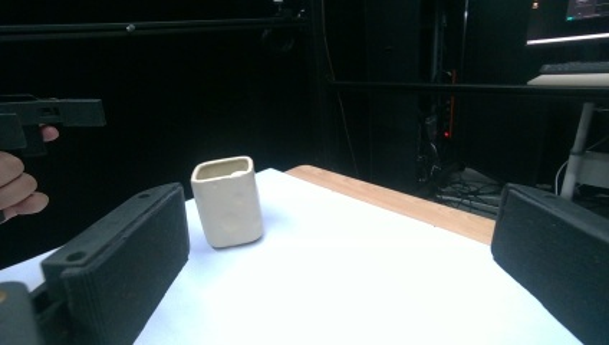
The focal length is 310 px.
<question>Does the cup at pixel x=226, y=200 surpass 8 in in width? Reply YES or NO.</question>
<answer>NO</answer>
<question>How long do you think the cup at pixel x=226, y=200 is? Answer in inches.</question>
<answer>Approx. 5.3 in</answer>
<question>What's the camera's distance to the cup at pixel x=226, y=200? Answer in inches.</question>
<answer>Approx. 16.3 in</answer>
